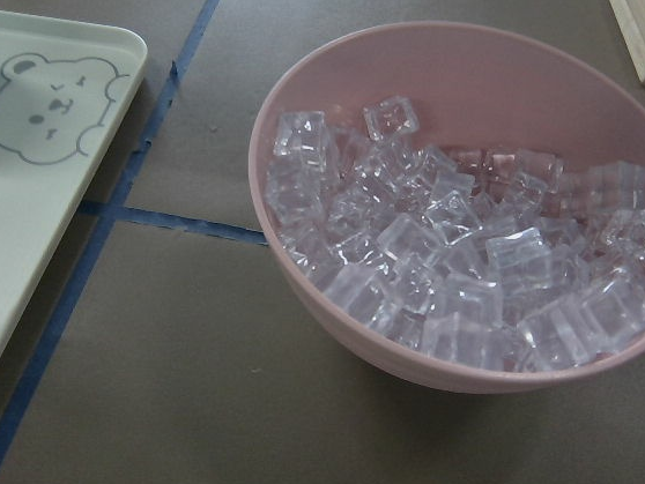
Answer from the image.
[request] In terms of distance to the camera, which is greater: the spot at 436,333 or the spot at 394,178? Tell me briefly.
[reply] Farther: the spot at 394,178
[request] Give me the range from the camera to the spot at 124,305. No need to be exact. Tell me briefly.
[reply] Depth: 297 millimetres.
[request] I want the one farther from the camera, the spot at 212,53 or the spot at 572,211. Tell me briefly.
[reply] The spot at 212,53 is more distant.
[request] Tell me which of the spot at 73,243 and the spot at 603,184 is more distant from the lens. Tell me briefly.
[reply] The spot at 73,243 is the more distant one.
